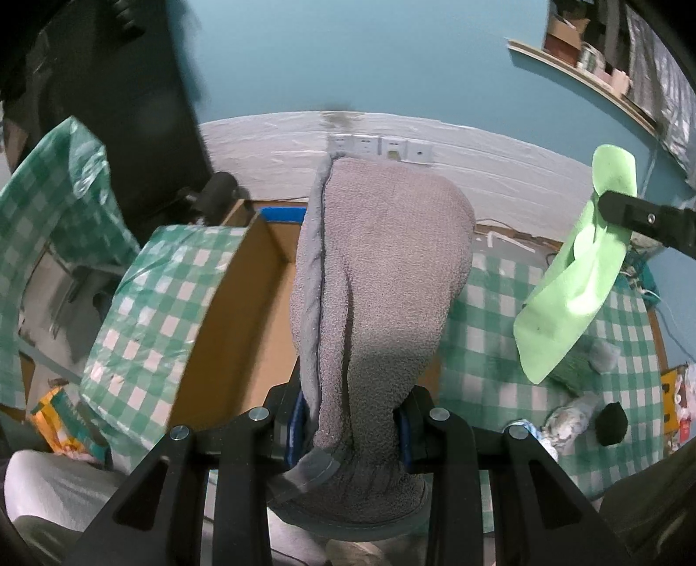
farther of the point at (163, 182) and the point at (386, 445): the point at (163, 182)
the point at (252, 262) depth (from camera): 334 mm
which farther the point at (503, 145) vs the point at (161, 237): the point at (503, 145)
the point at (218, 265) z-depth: 431 mm
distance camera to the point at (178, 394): 196 mm
